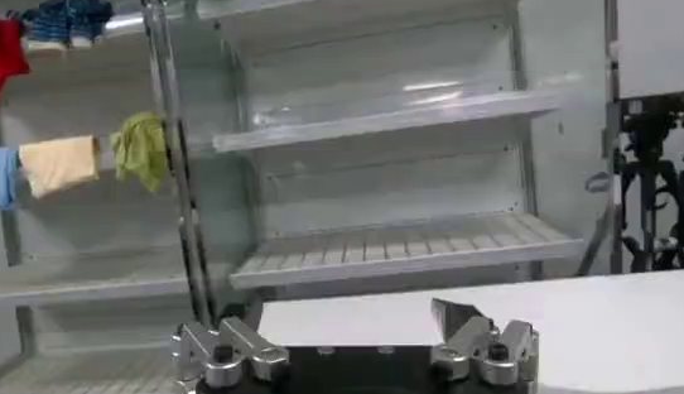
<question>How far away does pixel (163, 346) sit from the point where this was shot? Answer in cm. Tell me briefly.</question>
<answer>Roughly 149 centimetres from the viewpoint.</answer>
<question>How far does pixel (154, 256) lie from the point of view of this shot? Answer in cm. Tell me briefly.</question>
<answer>I'd estimate 135 centimetres.</answer>
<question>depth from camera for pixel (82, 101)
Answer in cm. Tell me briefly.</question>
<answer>Maybe 146 centimetres.</answer>
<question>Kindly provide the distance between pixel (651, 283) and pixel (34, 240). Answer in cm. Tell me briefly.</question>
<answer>Just about 185 centimetres.</answer>
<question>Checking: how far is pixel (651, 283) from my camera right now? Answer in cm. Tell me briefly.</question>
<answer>Estimated at 62 centimetres.</answer>
